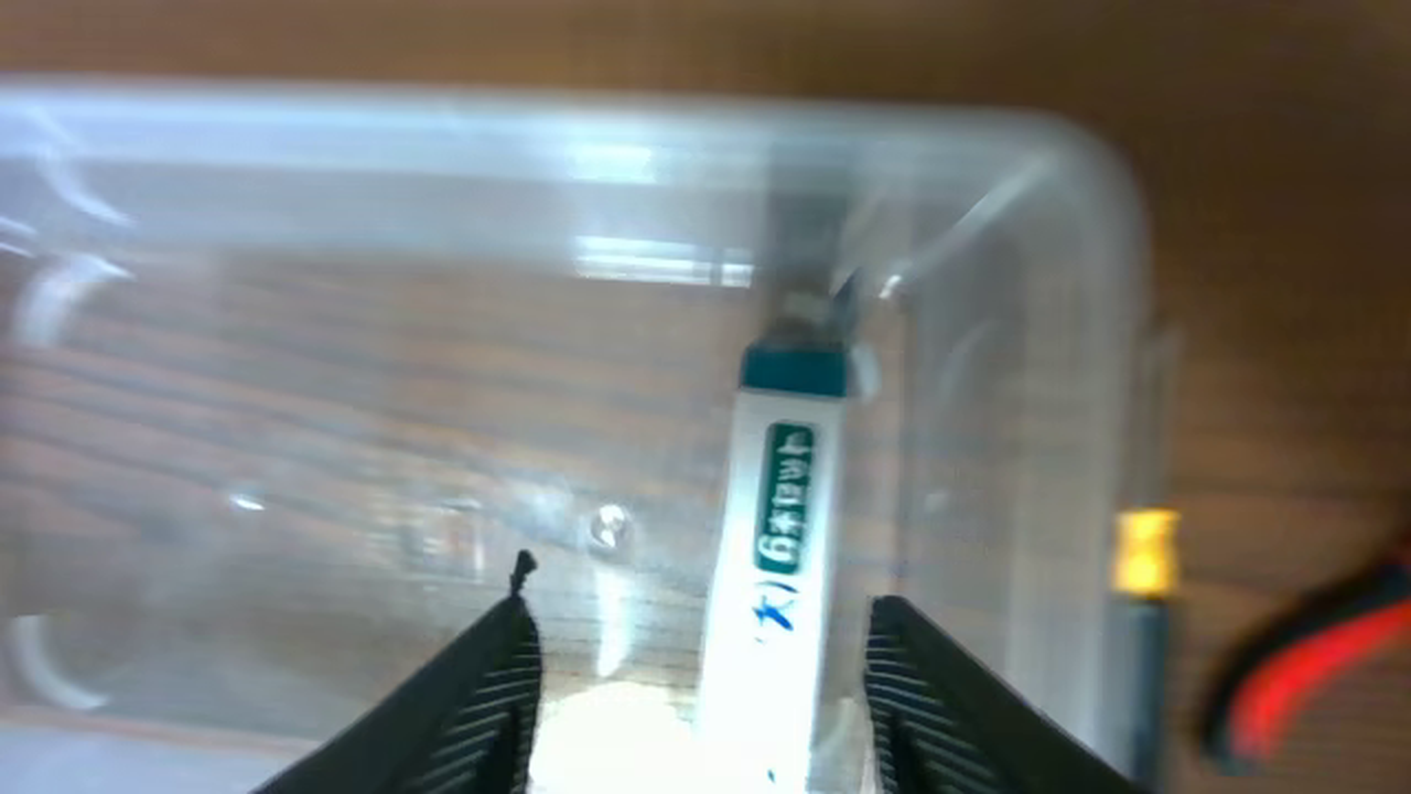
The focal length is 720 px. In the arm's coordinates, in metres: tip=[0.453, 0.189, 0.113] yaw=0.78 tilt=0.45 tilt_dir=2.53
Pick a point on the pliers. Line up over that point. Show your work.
Pliers: pixel (1350, 618)
Where the gripper would land: (716, 586)
Offset right in the picture ≈ 0.165 m
Offset up in the picture ≈ -0.022 m
Picture right, in the arm's axes = (cos(yaw), sin(yaw)) = (cos(0.78), sin(0.78)) = (0.711, 0.703)
Picture up, in the arm's axes = (-sin(yaw), cos(yaw)) = (-0.703, 0.711)
Move = offset right · picture right + offset up · picture up = 0.165 · (0.711, 0.703) + (-0.022) · (-0.703, 0.711) = (0.133, 0.100) m
Goal = tip + move = (0.453, 0.189) + (0.133, 0.100) = (0.586, 0.289) m
Distance to move = √(0.133² + 0.100²) = 0.166 m
Lined up already (within 0.02 m)? 0.166 ≥ 0.02, so no
